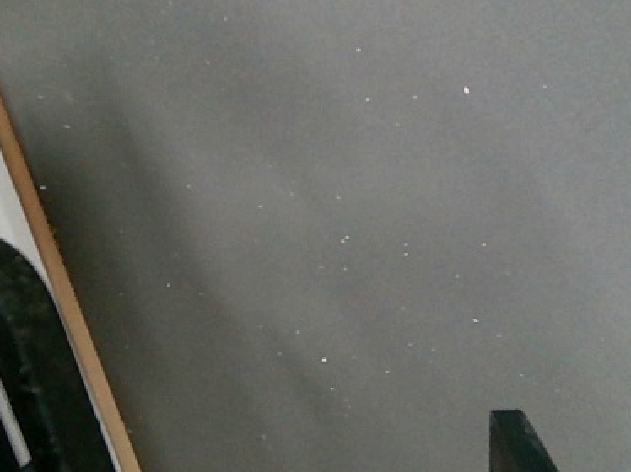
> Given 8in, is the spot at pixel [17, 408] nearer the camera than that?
Yes.
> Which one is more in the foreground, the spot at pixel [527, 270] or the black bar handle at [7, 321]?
The black bar handle at [7, 321].
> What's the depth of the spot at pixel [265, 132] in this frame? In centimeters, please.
~26.9cm.
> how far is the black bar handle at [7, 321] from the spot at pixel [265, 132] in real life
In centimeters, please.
~16.8cm.
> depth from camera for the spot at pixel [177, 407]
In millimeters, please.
~317mm.
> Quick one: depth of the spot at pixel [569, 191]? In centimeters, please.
~25.2cm.
